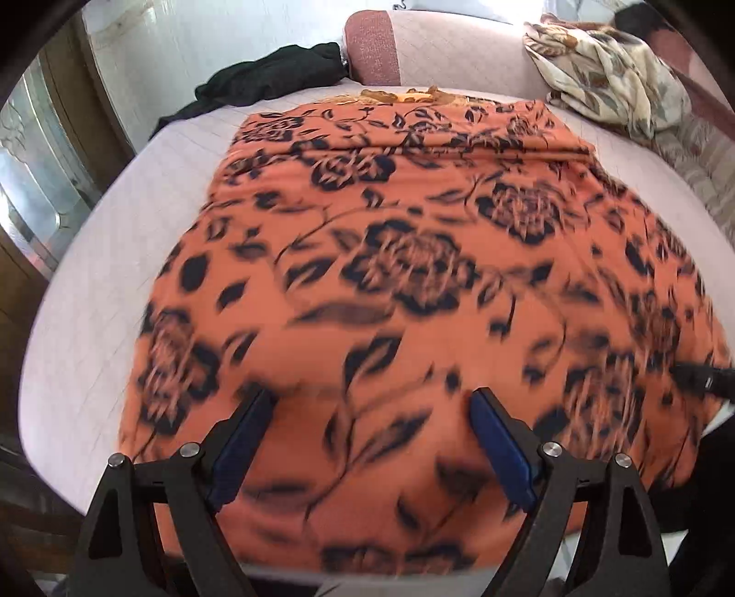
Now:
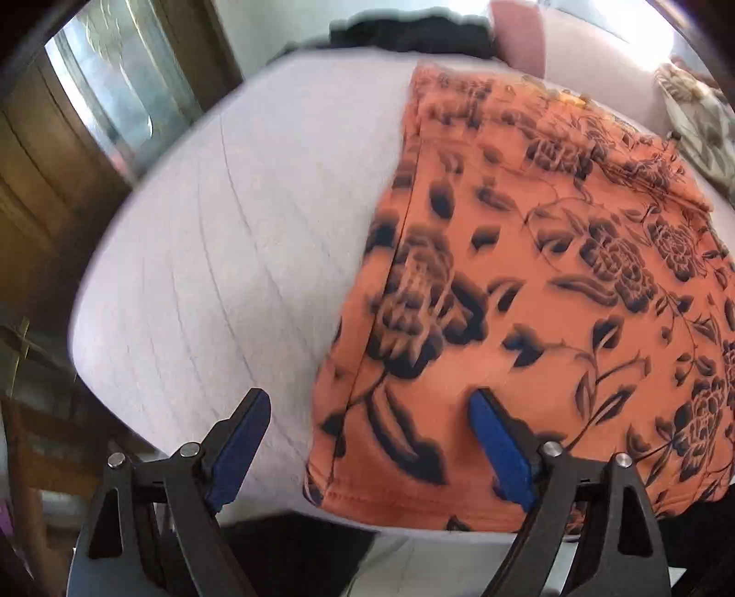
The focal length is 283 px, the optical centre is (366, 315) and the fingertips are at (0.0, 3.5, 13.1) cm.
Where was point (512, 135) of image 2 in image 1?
[295, 168]
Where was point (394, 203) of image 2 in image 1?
[156, 292]
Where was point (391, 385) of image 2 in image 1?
[159, 441]
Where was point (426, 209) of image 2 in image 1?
[176, 288]
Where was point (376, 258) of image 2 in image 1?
[142, 343]
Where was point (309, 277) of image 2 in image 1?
[126, 358]
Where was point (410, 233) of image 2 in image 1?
[162, 315]
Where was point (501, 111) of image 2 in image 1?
[291, 145]
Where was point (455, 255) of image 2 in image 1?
[197, 321]
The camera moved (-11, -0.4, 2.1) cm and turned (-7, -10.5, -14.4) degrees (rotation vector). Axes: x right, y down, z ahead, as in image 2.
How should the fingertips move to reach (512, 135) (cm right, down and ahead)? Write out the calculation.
Match in image 1: (295, 168)
Lens distortion: too large to triangulate
Depth ≈ 17.9 cm
Right of the camera ≈ 12.4 cm
Down from the camera ≈ -15.3 cm
From the fingertips = (right, down, depth) − fingertips = (12.4, -15.3, 17.9) − (0.0, 3.5, 13.1) = (12.4, -18.8, 4.8) cm
If I closed now, would that point be between the fingertips? no
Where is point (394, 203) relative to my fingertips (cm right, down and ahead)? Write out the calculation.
Match in image 1: (156, 292)
Lens distortion: too large to triangulate
Depth ≈ 15.0 cm
Right of the camera ≈ 1.6 cm
Down from the camera ≈ -6.3 cm
From the fingertips = (right, down, depth) − fingertips = (1.6, -6.3, 15.0) − (0.0, 3.5, 13.1) = (1.6, -9.8, 1.9) cm
If I closed now, would that point be between the fingertips? no
